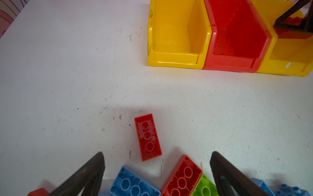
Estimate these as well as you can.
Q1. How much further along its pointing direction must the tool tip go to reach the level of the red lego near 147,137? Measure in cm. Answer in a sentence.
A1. Measured along the approach axis, the fingertips are short of the red lego near 147,137 by 7.3 cm.

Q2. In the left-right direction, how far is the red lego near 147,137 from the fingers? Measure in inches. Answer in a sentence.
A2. Compared with the fingertips, the red lego near 147,137 sits off to the side by 0.6 in left.

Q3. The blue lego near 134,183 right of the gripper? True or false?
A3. false

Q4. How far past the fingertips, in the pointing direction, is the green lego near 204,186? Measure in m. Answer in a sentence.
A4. The along-axis distance from the fingertips to the green lego near 204,186 works out to 0.026 m.

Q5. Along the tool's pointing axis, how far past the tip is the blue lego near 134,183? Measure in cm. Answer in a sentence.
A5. Only counting the approach direction, the blue lego near 134,183 is forward of the fingertip plane by 2.7 cm.

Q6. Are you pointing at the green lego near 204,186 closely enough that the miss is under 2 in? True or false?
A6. false

